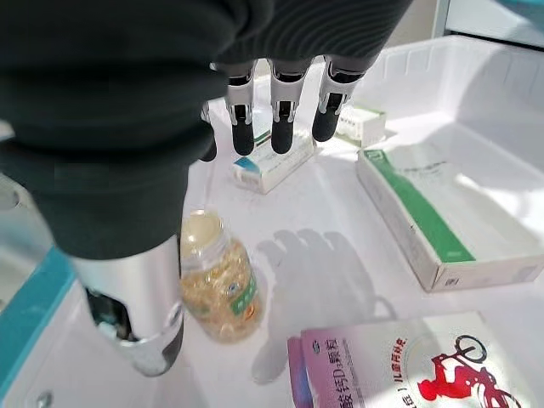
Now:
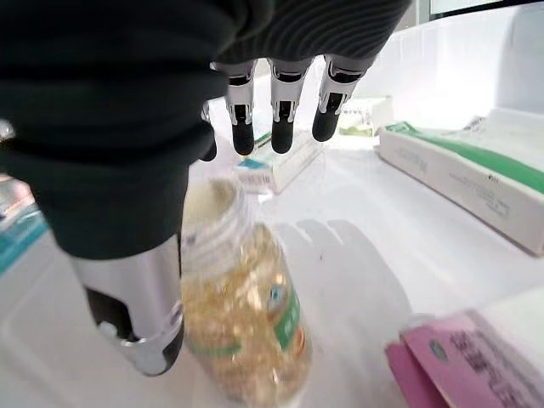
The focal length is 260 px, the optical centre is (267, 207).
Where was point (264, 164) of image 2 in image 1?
[257, 167]
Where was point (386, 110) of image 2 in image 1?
[378, 126]
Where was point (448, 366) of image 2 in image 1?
[316, 357]
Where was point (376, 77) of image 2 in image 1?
[379, 89]
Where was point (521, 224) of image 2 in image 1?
[422, 268]
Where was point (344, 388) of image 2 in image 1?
[267, 355]
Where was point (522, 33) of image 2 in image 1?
[513, 79]
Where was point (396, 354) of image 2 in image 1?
[294, 344]
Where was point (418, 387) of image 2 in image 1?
[298, 365]
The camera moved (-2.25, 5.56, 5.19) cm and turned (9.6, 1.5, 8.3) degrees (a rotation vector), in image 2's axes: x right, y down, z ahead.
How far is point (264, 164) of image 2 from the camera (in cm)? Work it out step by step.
Match in image 1: (257, 167)
Lens distortion: small
Without the rotation = (257, 167) rotated by (-9.6, -1.5, -8.3) degrees = (248, 213)
Shift in y = 213 - 164 = 49 px
Pixels from centre = 213 - 207 = 6 px
Depth = (focal length · move down - pixels from centre · move ahead) / shift = (260 · 5.56 - 6 · 5.19) / 49 = (1445.6 - 31.14) / 49 = 1414.46 / 49 = 28.9 cm
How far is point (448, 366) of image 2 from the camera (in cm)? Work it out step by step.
Match in image 1: (316, 357)
Lens distortion: small
Without the rotation = (316, 357) rotated by (-9.6, -1.5, -8.3) degrees = (341, 411)
Shift in x = 341 - 448 = -107 px
Pixels from centre = 341 - 267 = 74 px
Depth = (focal length · move right - pixels from centre · move ahead) / shift = (260 · (-2.25) - 74 · 5.19) / (-107) = (-585 - 384.06) / (-107) = -969.06 / (-107) = 9.1 cm
